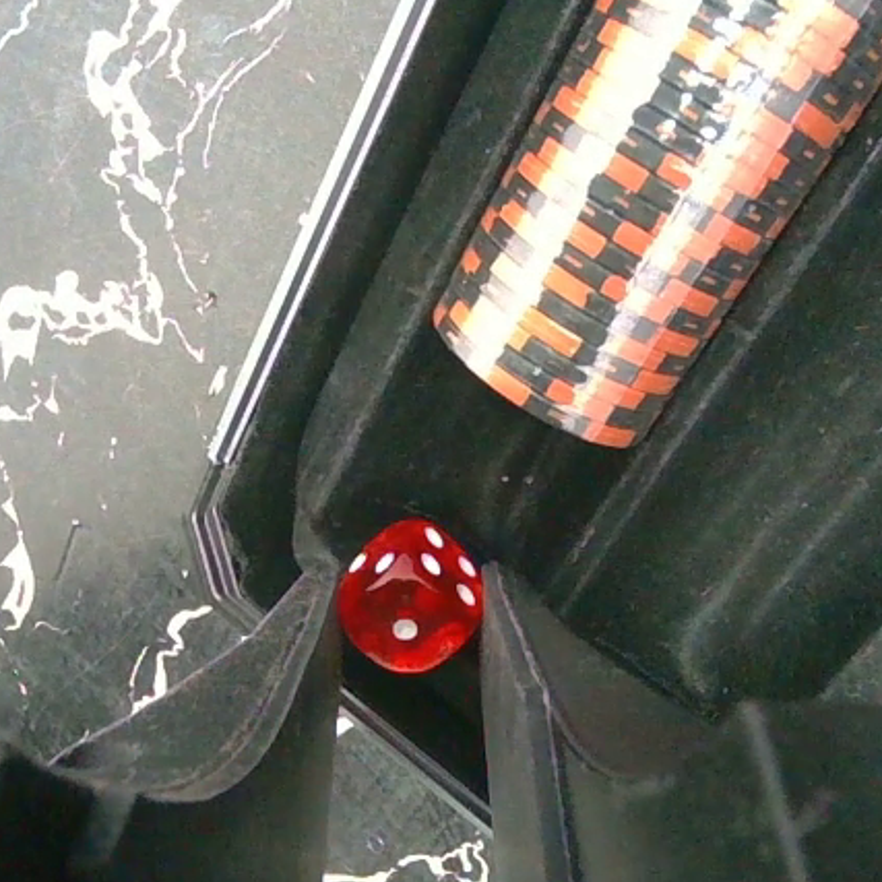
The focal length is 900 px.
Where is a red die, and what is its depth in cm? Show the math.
Location: (410, 597)
Edges: (358, 652), (462, 548)
Span in the image = √((462 - 358)² + (652 - 548)²) = 147 px
Real span ≈ 2.4 cm
Distance = focal length · real span / span in the image = 900 · 2.4 / 147 = 14.7 cm
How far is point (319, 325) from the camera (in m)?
0.14
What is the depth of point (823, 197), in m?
0.12
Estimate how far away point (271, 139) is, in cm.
19.1
